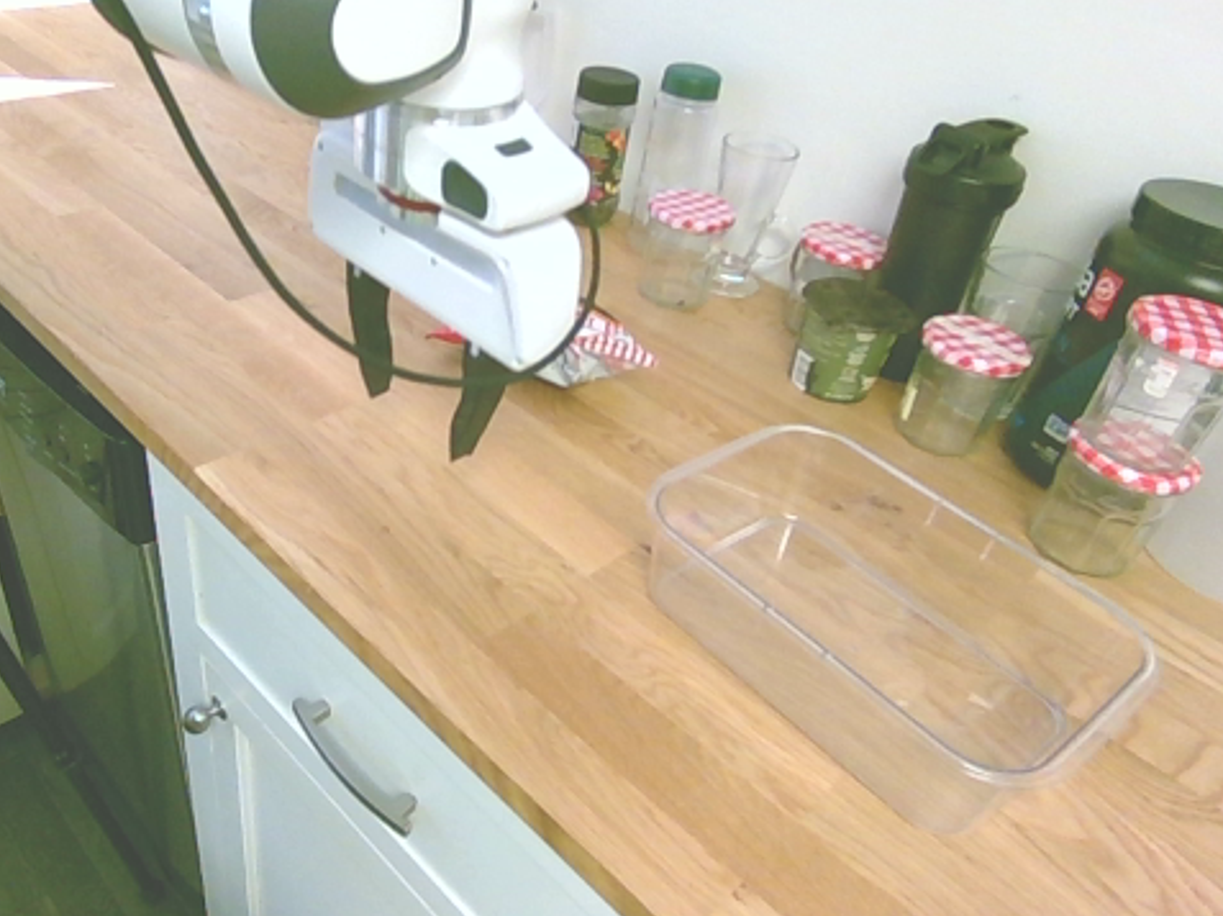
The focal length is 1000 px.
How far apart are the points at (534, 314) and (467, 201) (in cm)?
6.6
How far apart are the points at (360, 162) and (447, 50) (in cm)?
10.8
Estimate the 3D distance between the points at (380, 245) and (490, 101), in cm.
12.1
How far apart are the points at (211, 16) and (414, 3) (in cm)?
8.3
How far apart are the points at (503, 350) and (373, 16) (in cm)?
18.7
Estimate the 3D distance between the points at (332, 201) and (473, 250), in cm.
12.3
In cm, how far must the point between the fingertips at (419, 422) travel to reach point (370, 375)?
4.5
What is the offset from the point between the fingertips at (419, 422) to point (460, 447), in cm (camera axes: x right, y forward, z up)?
2.8, -4.1, -1.8
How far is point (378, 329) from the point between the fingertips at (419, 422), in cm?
6.5
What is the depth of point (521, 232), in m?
0.497
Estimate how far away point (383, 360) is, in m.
0.660
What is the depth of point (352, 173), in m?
0.577
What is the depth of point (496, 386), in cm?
59.4
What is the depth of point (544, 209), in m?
0.493
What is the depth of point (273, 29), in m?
0.390
